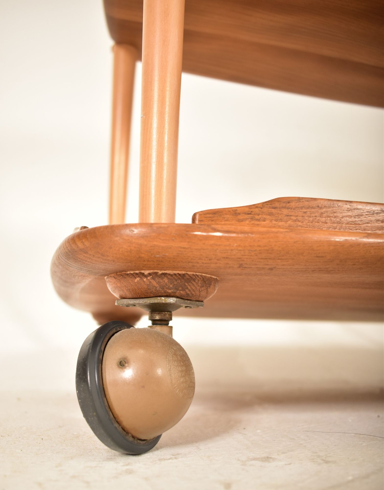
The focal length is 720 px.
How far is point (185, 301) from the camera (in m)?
0.399
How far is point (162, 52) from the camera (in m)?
0.386
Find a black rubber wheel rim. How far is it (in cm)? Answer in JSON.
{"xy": [97, 394], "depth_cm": 34.6}
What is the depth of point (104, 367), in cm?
35.5
